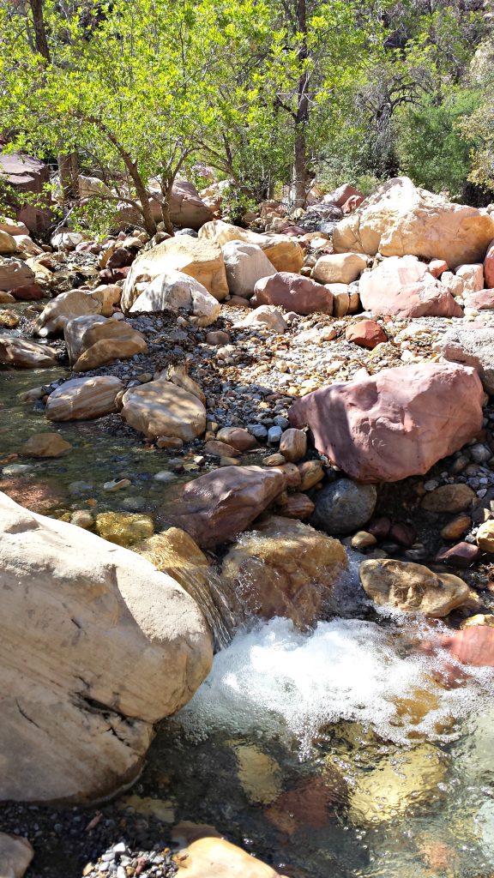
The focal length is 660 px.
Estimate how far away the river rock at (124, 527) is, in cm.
412.1
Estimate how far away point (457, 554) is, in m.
4.48
